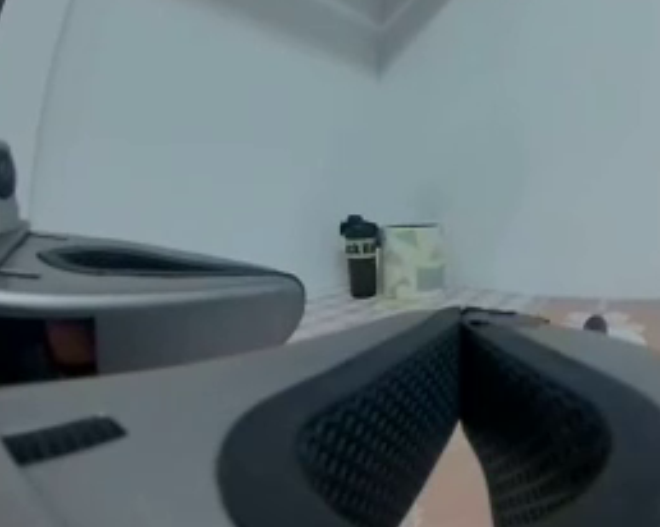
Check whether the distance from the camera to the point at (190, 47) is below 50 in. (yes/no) Yes
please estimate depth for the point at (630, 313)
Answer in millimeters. Somewhere near 672 mm.
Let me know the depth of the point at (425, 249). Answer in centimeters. Approximately 99.2 cm.
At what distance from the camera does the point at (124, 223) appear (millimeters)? About 855 mm.
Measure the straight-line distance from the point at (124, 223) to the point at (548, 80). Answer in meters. roughly 1.057 m
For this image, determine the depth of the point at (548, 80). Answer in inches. The depth is 30.9 in.
